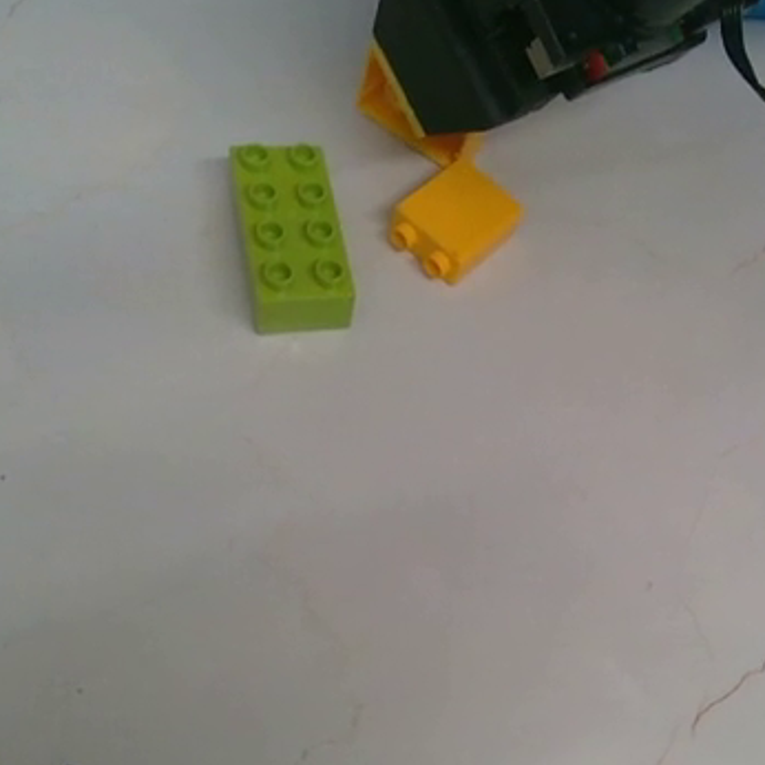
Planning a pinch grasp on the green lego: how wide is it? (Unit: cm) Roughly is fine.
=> roughly 3 centimetres
